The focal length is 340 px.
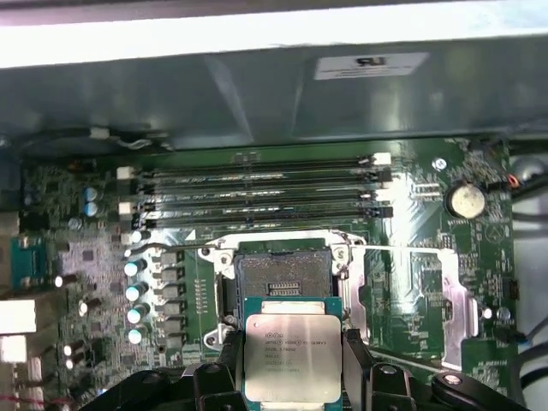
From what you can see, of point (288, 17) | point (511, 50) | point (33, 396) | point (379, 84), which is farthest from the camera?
point (33, 396)

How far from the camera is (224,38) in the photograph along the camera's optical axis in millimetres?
59

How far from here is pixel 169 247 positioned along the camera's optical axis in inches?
8.32

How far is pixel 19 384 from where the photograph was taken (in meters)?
0.198

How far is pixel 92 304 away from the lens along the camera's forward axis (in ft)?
0.680

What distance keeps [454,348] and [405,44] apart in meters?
0.152

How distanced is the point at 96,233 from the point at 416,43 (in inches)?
8.24

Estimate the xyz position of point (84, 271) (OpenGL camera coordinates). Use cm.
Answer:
(-11.9, -3.9, -21.3)

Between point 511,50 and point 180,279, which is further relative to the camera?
point 180,279

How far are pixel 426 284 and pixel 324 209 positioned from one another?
0.080m

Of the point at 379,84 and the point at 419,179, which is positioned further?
the point at 419,179

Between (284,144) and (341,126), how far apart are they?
44 mm

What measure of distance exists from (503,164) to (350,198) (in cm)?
9.7

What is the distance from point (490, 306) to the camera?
20.9 centimetres

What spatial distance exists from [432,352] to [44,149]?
0.255 m

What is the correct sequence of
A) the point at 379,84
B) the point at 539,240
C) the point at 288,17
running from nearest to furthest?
1. the point at 288,17
2. the point at 379,84
3. the point at 539,240

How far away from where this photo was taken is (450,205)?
20.4cm

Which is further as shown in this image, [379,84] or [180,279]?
[180,279]

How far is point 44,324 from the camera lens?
0.633 feet

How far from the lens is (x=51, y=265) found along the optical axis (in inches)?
8.42

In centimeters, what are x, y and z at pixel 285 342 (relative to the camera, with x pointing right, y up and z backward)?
(0.6, -5.8, -15.0)

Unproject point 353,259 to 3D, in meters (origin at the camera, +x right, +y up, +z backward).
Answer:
(0.048, -0.030, -0.204)

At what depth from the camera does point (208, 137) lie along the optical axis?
187 millimetres
